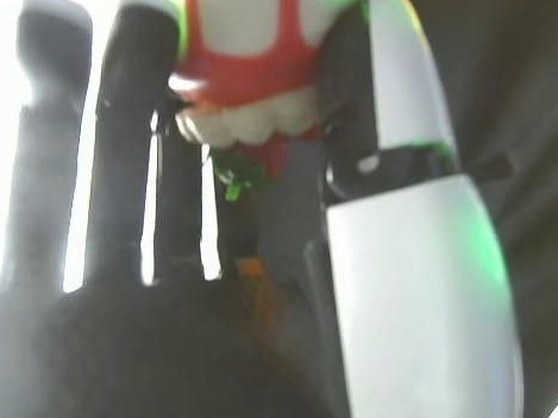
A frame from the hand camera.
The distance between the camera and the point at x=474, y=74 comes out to 32 inches.
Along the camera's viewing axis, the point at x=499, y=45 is 31 inches out.
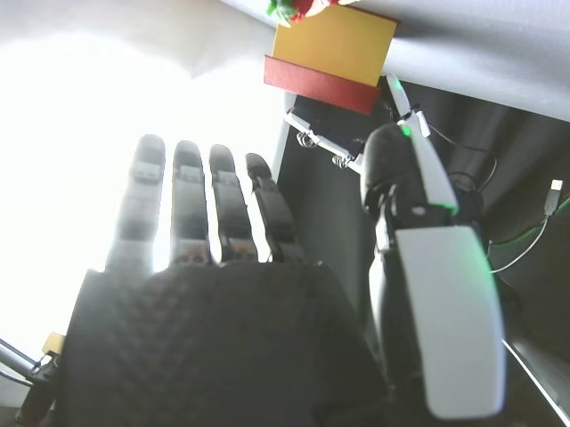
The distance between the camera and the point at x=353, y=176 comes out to 42 inches.
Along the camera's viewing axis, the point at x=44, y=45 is 17 inches out.
